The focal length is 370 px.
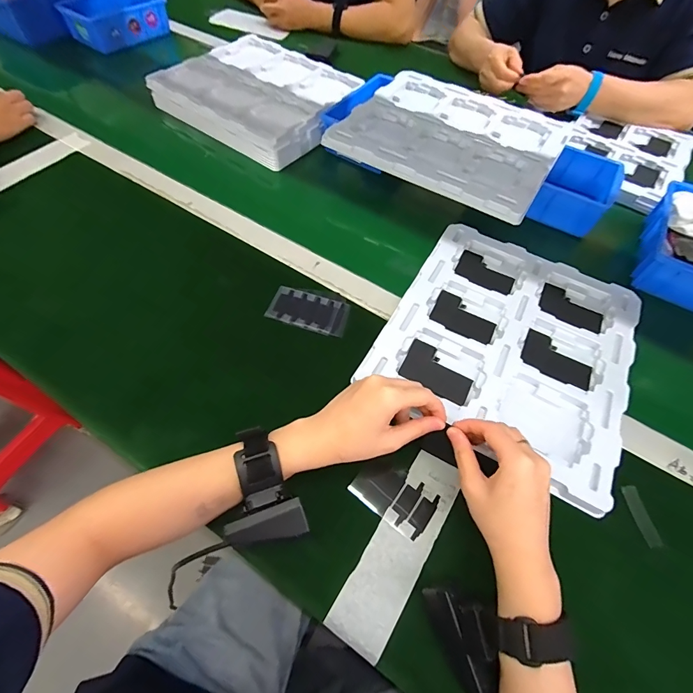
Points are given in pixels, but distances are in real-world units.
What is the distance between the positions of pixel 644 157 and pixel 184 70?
87.5cm

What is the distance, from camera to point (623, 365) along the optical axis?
0.43 metres

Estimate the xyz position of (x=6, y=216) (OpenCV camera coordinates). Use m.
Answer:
(-0.493, -0.188, 0.536)

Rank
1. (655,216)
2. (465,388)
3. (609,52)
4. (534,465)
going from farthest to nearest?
(609,52), (655,216), (465,388), (534,465)

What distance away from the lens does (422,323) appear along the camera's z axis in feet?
1.48

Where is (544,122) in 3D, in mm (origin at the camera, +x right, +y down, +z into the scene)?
(321, -362, 599)

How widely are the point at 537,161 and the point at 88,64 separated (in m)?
1.04

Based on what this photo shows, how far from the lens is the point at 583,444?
383mm

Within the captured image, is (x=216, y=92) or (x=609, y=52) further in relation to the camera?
(x=609, y=52)

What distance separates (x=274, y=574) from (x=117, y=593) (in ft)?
2.86

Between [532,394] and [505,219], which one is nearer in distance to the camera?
[532,394]

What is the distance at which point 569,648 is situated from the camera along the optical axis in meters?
0.26

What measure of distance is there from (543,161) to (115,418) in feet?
2.20

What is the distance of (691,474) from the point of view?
384mm

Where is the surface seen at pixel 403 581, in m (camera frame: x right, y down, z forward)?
(0.050, 0.205, 0.323)

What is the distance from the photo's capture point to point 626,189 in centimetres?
61.6

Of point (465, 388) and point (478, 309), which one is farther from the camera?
point (478, 309)

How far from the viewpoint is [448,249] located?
20.63 inches

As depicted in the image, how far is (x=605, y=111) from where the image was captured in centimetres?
72.6

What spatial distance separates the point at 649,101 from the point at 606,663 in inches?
35.64

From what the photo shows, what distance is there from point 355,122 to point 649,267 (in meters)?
0.47

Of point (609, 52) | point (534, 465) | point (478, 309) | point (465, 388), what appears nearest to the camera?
point (534, 465)

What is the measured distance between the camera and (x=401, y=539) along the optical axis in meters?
0.34
